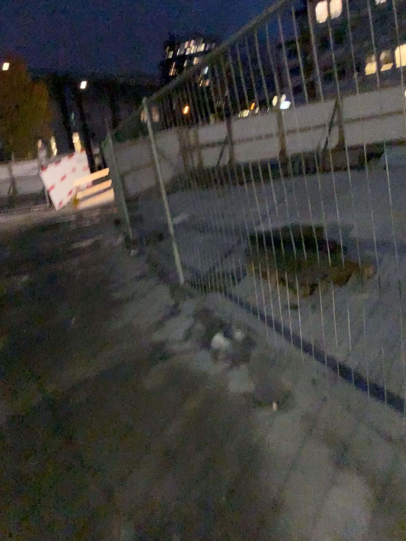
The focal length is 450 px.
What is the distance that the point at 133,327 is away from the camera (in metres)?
4.32

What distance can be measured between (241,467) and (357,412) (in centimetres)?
64

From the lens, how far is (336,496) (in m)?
1.86

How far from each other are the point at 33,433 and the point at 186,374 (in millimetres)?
1045

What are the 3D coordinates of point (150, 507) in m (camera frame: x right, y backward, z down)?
(-0.23, -2.00, 1.08)

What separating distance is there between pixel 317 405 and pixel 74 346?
8.09 feet

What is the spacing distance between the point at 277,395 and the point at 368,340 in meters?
0.85

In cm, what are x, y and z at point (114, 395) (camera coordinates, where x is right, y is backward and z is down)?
(-60, -308, 90)

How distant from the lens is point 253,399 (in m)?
2.67

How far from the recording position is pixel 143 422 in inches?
105

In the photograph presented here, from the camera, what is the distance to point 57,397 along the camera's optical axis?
3.21 metres

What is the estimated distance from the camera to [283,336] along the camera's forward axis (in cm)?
264

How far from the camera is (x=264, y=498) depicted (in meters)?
1.92

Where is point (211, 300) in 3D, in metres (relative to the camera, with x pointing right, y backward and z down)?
(0.08, -3.76, 0.30)

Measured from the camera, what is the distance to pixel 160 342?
385 centimetres

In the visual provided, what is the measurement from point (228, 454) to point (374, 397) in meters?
0.85

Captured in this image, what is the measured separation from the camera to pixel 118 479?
2211 mm

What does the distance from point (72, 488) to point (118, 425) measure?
1.71 feet
